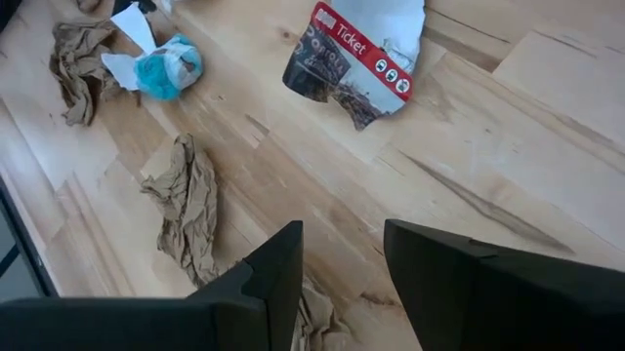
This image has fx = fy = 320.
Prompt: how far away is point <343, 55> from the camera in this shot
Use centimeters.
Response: 20.4 cm

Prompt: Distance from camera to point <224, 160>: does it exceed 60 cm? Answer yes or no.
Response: no

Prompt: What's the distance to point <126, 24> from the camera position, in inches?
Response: 11.1 in

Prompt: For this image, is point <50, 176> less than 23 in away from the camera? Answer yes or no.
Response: yes

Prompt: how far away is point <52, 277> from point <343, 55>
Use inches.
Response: 13.2 in

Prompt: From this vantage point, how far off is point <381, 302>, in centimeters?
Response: 19.2 cm

